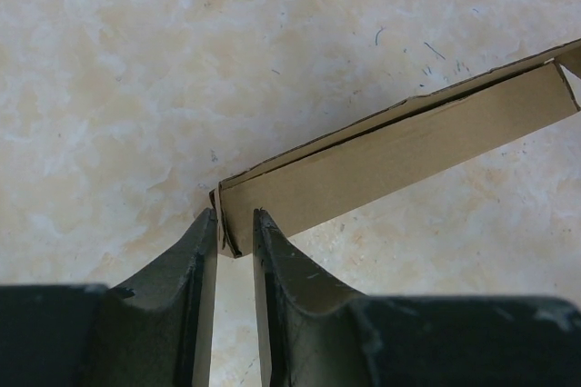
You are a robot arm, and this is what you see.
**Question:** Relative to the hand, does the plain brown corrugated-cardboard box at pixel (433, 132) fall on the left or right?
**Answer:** Right

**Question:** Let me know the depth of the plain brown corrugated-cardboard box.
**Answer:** 7.4 inches

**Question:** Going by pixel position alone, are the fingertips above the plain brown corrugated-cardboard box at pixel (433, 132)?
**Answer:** No

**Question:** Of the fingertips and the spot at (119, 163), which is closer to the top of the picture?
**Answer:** The spot at (119, 163)

